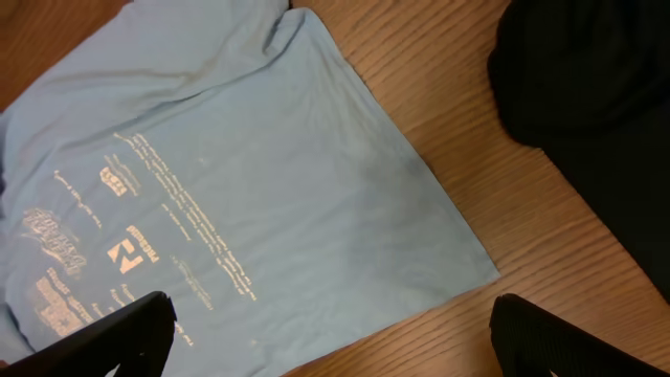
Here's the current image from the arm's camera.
(1) What's the horizontal offset of the T-shirt at pixel <222, 183> from the tool tip in this view (centimetres)?
Solution: 13.0 to the left
(2) How far forward is the T-shirt at pixel <222, 183>, measured from the fingertips along where the gripper points (centimetres)? Number only.
Solution: 28.8
(3) remaining TCP advance to the black garment at pixel <580, 59> (centimetres)? Number only.
Solution: 20.3
(4) Work out how much the end effector should move sideways and vertically to point at the black garment at pixel <580, 59>. Report lengths in centimetres.
Solution: 18.8 to the right, 5.3 up
